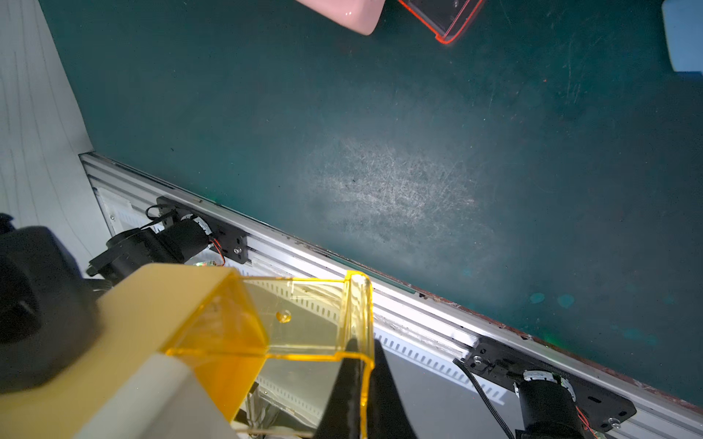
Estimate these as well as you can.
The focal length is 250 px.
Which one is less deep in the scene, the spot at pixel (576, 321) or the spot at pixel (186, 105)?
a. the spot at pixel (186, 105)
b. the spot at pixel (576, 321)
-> b.
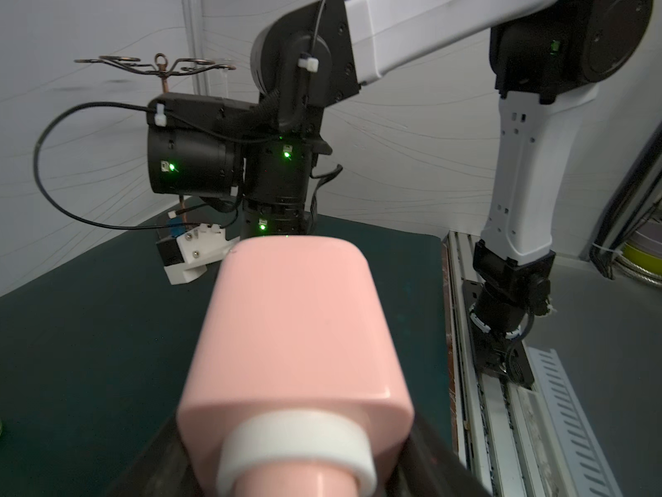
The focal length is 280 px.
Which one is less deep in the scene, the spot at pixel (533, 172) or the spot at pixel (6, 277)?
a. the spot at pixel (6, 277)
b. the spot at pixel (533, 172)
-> b.
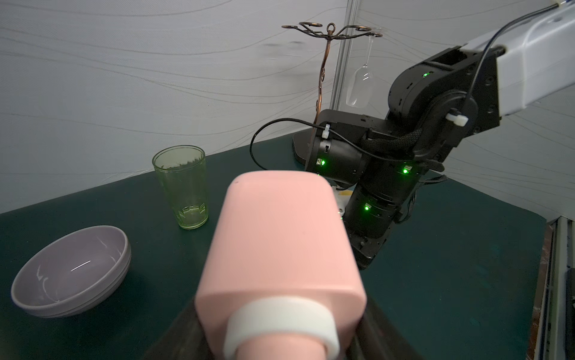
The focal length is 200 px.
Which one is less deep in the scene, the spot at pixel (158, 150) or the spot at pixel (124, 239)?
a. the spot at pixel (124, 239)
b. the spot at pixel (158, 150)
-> a.
